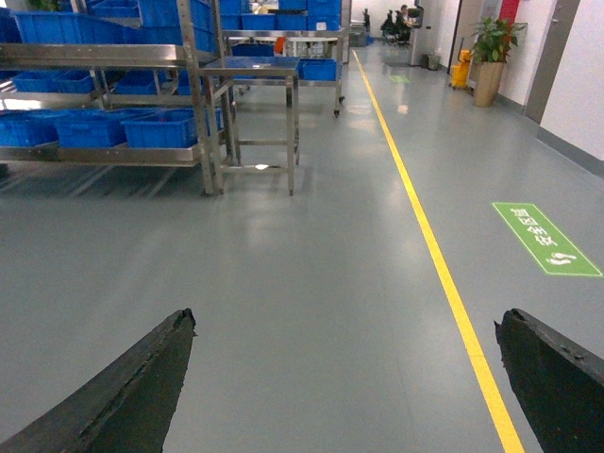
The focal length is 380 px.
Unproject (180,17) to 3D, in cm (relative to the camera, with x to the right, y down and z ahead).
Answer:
(-65.0, -112.0, 192.7)

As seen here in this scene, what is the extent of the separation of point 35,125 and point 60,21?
642mm

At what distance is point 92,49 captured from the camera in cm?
191.2

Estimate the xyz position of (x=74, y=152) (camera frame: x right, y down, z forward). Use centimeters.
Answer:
(-136.6, -48.8, 220.6)

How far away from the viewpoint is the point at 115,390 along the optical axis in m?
0.068

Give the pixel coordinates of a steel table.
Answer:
(253, 105)

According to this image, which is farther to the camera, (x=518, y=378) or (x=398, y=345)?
(x=398, y=345)

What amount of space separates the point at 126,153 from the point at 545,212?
8.322 ft

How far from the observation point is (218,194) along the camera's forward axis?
2498mm

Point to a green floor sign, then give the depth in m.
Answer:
(546, 239), 2.048 m

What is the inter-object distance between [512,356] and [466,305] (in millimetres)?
1630

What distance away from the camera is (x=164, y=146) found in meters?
2.180

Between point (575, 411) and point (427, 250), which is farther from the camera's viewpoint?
point (427, 250)

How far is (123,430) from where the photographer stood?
0.221 ft

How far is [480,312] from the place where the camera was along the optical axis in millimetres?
1549

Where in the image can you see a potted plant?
(493,52)

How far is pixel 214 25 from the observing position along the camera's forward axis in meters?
2.500

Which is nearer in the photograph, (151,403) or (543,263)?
(151,403)

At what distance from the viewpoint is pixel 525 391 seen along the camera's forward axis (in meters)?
0.089

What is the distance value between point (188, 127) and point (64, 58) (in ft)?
2.221
